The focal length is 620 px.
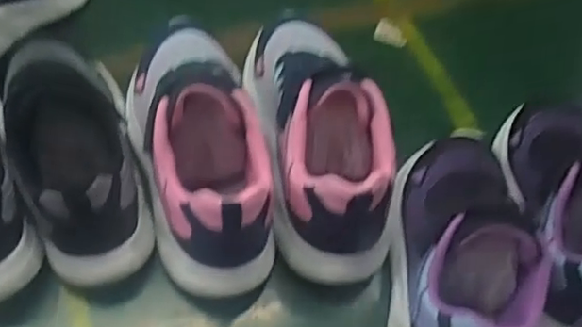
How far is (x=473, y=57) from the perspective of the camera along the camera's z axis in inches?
33.24

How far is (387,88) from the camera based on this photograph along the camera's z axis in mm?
897

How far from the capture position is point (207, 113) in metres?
0.419

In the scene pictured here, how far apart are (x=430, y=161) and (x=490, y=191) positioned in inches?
2.62

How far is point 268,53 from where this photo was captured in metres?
0.509

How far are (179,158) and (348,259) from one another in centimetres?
13.8

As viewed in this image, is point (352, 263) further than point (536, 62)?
No

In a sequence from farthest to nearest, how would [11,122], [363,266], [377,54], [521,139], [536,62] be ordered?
1. [377,54]
2. [536,62]
3. [521,139]
4. [363,266]
5. [11,122]

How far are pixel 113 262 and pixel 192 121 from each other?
0.111 m

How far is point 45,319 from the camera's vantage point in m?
0.408

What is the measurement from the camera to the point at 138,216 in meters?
0.417

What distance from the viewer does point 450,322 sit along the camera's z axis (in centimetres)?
36.6

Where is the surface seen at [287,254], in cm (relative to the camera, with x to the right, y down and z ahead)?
(-0.4, 6.5, 43.5)

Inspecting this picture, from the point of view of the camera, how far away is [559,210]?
1.385ft

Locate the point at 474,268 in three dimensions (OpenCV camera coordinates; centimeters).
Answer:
(11.3, 6.6, 40.4)

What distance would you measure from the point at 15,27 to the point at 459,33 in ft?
1.870

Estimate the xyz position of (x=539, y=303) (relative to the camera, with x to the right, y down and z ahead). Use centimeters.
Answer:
(14.4, 8.4, 38.3)

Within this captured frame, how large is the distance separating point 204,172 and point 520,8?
52.7 cm

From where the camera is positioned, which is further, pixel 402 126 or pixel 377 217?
pixel 402 126

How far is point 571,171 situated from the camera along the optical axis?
425 mm

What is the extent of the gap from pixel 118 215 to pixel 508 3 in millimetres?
600

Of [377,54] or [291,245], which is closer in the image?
[291,245]

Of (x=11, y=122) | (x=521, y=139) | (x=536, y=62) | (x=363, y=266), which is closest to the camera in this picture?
(x=11, y=122)
